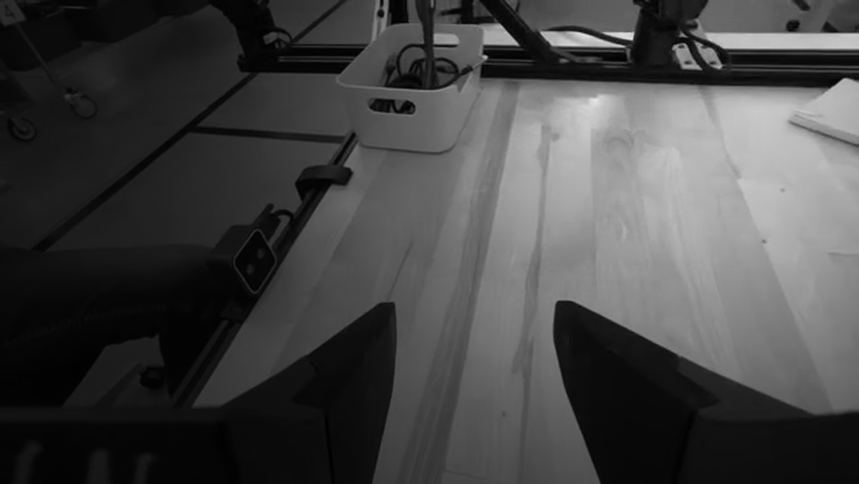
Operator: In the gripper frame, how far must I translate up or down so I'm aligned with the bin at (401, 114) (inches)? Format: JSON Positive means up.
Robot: {"up_in": 0.8}
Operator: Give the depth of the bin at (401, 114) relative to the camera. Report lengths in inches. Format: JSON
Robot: {"result_in": 18.6}
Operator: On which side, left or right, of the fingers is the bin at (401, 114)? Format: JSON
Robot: {"result": "left"}
